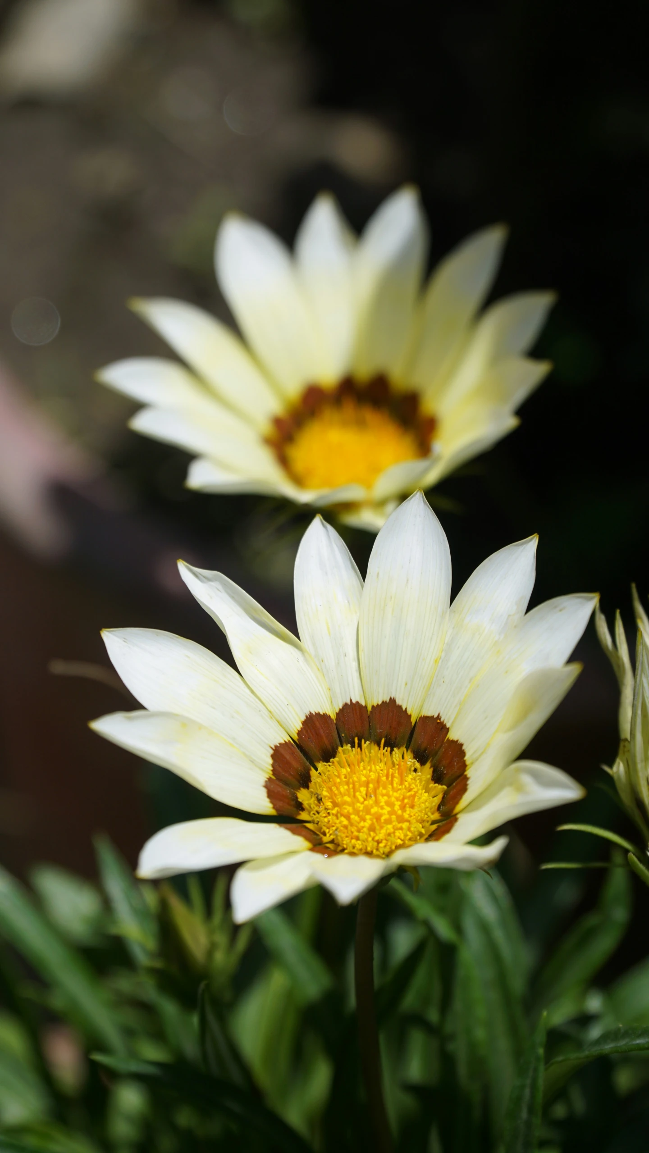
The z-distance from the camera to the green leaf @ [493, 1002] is 25.8 cm.
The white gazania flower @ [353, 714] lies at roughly 23.2 cm from the camera.
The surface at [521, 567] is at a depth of 21.6 cm.
